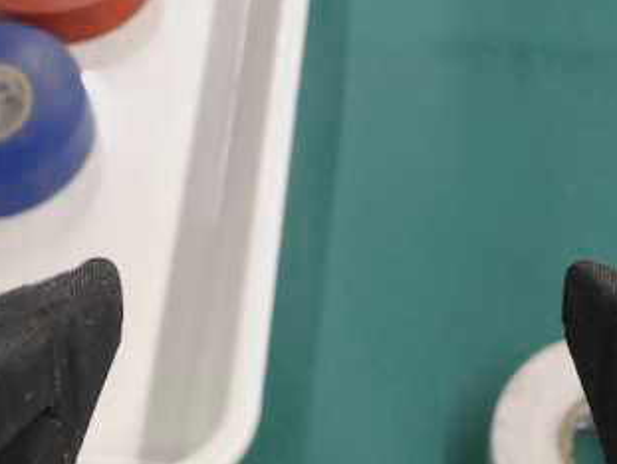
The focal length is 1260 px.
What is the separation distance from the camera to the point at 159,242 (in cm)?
44.9

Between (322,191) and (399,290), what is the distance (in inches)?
1.94

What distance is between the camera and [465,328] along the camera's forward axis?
42.9cm

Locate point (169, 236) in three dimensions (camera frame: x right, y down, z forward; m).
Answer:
(-0.049, 0.002, 0.450)

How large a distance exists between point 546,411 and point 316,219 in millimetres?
111

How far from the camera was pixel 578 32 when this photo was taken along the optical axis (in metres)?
0.496

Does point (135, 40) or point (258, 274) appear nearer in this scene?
point (258, 274)

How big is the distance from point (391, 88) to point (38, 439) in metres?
0.357

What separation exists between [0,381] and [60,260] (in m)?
0.328

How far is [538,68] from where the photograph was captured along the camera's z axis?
19.19 inches

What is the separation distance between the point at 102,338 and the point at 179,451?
254 millimetres

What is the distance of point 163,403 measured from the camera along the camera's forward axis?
41.6cm

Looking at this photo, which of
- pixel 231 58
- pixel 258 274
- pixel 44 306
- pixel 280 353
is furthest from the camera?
pixel 231 58

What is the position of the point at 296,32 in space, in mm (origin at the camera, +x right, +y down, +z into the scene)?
(-4, -71, 447)

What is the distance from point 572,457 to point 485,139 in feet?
0.440

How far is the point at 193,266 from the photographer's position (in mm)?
443

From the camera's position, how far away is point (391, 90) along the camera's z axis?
48.3cm

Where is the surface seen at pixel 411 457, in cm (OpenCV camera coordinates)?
(3.3, 7.2, 40.5)

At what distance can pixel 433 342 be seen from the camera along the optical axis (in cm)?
42.7

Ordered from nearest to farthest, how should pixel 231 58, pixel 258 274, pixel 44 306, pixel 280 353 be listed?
pixel 44 306 < pixel 258 274 < pixel 280 353 < pixel 231 58

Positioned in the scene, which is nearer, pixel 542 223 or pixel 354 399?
pixel 354 399

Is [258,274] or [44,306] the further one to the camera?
[258,274]

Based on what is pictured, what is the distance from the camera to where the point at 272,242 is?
1.313 ft
